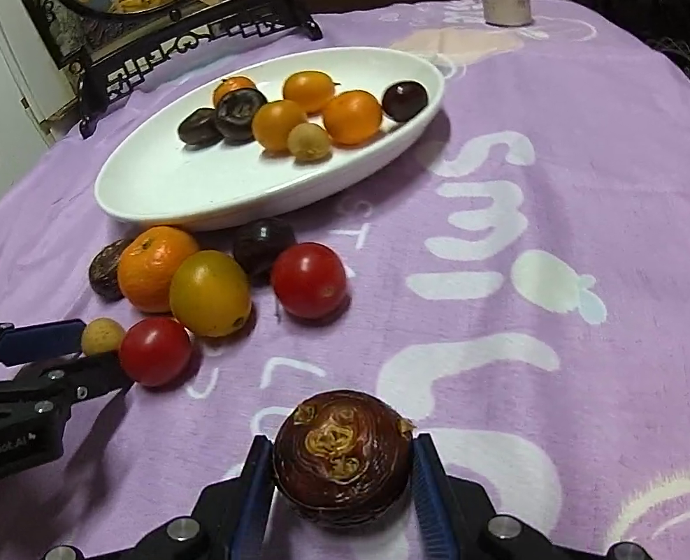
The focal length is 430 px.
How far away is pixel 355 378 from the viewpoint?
0.508ft

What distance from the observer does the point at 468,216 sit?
0.204m

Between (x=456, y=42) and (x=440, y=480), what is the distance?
1.526 feet

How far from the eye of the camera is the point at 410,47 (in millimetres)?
431

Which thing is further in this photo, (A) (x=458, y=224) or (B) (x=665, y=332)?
(A) (x=458, y=224)

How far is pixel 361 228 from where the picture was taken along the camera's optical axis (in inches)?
8.42

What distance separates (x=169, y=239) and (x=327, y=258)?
3.31 inches

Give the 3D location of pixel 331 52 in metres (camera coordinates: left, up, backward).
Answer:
(0.012, 0.212, -0.358)

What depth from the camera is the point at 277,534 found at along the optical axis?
116 mm

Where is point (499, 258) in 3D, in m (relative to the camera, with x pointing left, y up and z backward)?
(-0.066, 0.011, -0.177)

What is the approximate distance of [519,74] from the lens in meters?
0.319

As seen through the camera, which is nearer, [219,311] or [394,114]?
[219,311]

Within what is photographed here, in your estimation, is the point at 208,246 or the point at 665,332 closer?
the point at 665,332

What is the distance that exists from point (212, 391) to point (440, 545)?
0.387ft

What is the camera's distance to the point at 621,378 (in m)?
0.124

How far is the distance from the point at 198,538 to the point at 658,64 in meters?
0.495

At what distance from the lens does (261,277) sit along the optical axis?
0.204 metres

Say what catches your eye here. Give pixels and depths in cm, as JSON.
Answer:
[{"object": "dark brown fruit", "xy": [344, 468], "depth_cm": 9.9}, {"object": "white oval plate", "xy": [156, 190], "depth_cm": 29.2}, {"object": "small tan fruit", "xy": [101, 335], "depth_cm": 17.9}]
